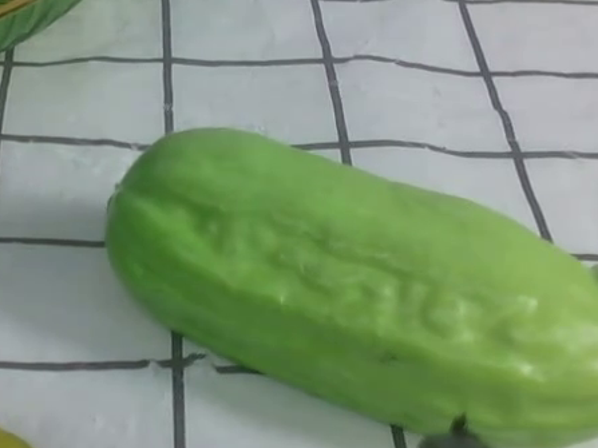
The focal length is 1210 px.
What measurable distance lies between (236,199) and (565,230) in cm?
11.0

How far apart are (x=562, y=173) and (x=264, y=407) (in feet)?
0.398

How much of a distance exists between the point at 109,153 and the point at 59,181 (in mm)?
18

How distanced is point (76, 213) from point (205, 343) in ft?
0.208

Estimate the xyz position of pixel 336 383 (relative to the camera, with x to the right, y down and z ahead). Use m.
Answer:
(0.008, 0.033, 0.258)

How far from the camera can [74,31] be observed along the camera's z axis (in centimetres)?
37.0

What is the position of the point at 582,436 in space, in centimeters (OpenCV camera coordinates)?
(5.6, 4.3, 25.5)

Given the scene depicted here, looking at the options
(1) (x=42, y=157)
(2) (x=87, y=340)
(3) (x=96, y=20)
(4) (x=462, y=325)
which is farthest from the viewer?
(3) (x=96, y=20)

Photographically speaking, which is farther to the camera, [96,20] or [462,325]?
[96,20]

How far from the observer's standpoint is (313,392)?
265 mm

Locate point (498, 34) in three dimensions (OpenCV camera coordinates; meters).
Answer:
(0.061, -0.059, 0.392)

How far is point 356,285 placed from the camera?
24.7 centimetres

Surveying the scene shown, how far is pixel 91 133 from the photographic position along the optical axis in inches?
13.20

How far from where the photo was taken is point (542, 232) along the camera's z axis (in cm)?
32.8

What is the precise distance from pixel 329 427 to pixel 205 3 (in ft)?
0.553

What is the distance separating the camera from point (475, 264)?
9.81 inches

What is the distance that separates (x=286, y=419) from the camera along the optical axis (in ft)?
0.887

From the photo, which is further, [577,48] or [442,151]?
[577,48]

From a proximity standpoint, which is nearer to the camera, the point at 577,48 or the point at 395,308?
the point at 395,308

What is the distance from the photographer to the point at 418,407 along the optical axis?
255 millimetres

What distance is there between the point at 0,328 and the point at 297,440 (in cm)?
7.4

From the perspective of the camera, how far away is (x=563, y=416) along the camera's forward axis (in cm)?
24.9

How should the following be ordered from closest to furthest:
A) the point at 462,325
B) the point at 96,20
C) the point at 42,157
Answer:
the point at 462,325, the point at 42,157, the point at 96,20
